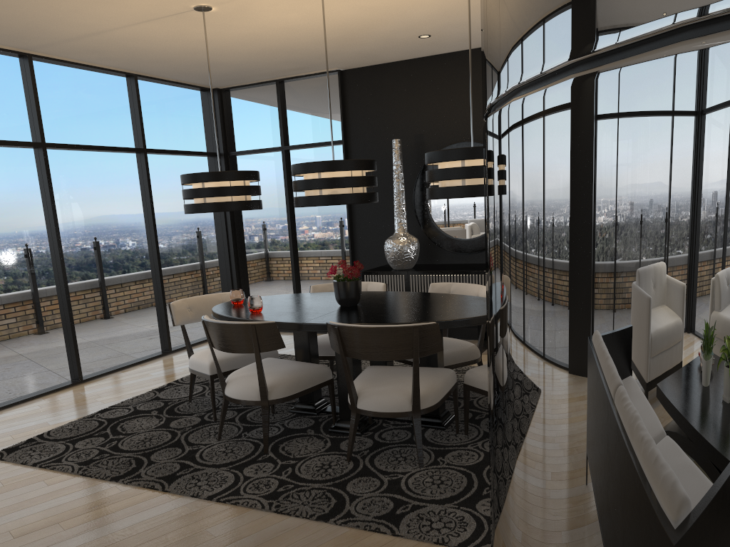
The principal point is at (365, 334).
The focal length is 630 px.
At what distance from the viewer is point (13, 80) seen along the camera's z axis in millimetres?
4950

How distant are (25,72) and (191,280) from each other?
2490 millimetres

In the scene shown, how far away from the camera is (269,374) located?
383 cm

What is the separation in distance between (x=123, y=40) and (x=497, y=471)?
209 inches

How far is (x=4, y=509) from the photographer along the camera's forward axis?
10.5 feet

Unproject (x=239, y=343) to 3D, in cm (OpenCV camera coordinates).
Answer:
(-72, 6, 361)

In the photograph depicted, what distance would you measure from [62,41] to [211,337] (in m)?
2.78

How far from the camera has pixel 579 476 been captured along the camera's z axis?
302mm

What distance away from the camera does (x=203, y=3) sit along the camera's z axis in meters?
4.06

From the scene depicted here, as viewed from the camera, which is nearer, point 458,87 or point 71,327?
point 71,327

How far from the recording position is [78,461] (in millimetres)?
3743

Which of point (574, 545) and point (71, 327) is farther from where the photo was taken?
point (71, 327)

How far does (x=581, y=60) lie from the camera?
10.5 inches

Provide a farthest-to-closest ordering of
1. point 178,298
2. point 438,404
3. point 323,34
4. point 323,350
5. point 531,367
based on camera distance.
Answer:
1. point 178,298
2. point 323,34
3. point 323,350
4. point 438,404
5. point 531,367

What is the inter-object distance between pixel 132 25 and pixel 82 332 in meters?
2.61

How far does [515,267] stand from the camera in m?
0.35

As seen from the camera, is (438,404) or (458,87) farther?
(458,87)

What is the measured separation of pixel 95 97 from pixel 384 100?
2.68 meters

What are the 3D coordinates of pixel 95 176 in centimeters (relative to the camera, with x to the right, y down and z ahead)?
(-243, -141, 566)

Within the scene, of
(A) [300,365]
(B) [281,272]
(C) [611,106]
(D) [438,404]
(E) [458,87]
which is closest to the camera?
(C) [611,106]

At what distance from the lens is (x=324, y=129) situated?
6.57m

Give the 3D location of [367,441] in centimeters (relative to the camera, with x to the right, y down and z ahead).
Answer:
(2, 65, 379)

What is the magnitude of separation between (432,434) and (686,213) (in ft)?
12.1
